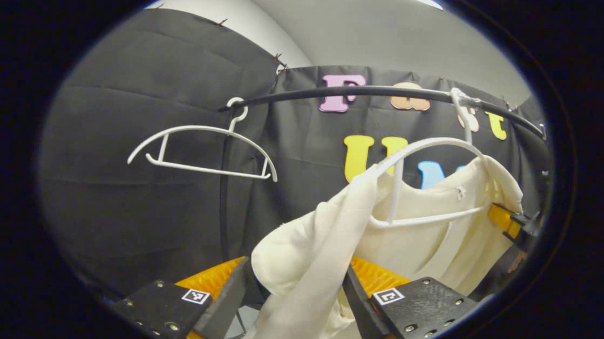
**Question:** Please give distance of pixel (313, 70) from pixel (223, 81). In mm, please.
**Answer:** 696

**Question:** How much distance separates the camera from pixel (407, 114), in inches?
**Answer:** 31.9

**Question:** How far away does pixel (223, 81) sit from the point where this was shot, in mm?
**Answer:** 794

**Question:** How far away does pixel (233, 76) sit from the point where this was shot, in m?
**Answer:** 0.859

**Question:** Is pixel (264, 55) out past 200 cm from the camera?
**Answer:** No.

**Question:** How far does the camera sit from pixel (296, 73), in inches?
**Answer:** 46.2

